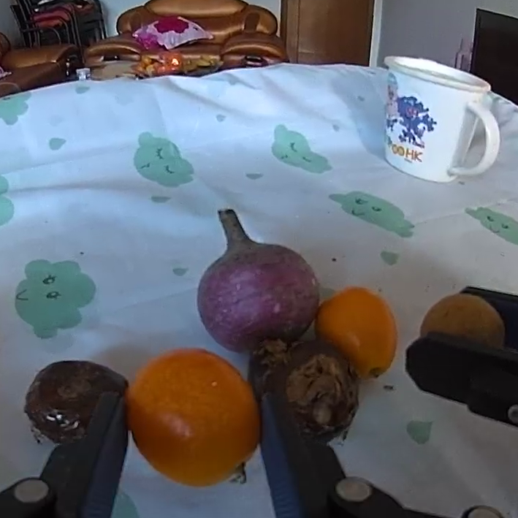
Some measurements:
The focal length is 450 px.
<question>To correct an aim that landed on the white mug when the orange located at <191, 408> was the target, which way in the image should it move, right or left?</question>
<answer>left</answer>
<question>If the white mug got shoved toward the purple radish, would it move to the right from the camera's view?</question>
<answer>no</answer>
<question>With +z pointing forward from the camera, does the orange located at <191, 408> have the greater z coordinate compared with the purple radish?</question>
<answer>no</answer>
